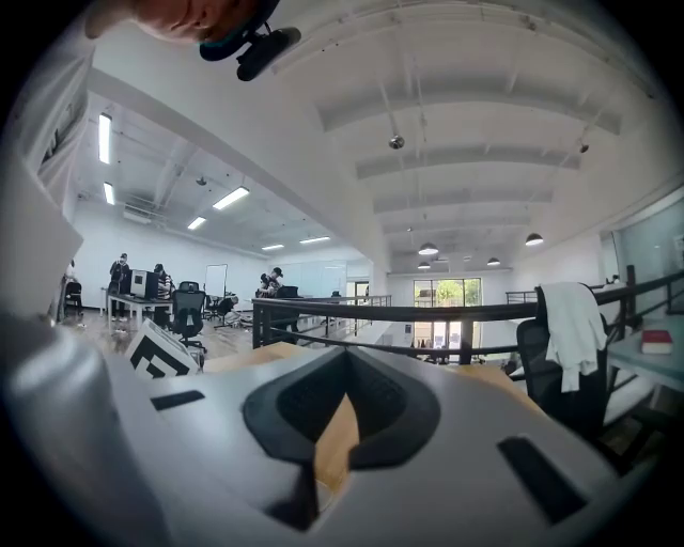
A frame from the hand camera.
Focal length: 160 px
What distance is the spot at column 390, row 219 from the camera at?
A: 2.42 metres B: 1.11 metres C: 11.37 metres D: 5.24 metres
D
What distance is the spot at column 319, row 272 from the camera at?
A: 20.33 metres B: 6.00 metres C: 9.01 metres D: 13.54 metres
B
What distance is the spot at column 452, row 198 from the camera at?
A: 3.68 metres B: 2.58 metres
A
